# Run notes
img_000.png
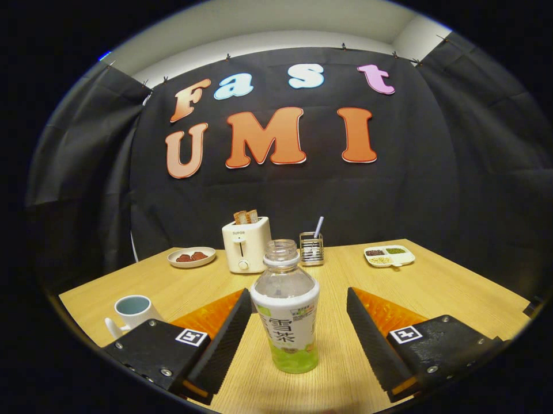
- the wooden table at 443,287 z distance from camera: 240 mm
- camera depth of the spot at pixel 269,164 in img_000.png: 726 mm
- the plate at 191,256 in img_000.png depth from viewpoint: 608 mm
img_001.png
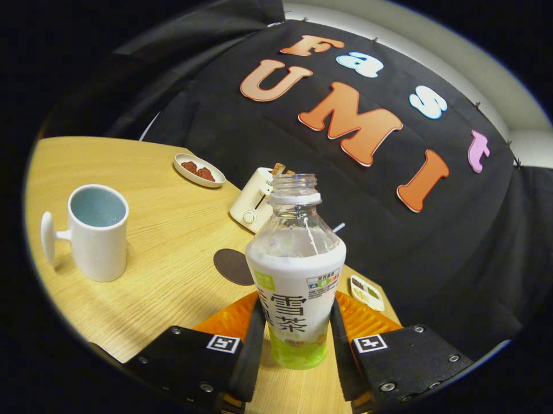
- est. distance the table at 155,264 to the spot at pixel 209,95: 896 mm
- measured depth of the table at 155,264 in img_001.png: 201 mm
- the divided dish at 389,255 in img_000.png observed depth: 451 mm
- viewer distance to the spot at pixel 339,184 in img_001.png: 639 mm
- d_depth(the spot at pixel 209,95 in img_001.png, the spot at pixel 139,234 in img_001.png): 494 mm
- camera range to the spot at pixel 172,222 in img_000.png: 865 mm
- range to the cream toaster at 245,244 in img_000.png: 486 mm
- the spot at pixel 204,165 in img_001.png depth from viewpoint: 643 mm
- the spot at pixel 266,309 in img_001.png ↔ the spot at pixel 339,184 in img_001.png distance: 605 mm
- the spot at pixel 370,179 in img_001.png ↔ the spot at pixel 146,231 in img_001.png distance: 671 mm
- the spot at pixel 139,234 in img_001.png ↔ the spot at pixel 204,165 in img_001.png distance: 470 mm
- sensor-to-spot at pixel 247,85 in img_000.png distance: 765 mm
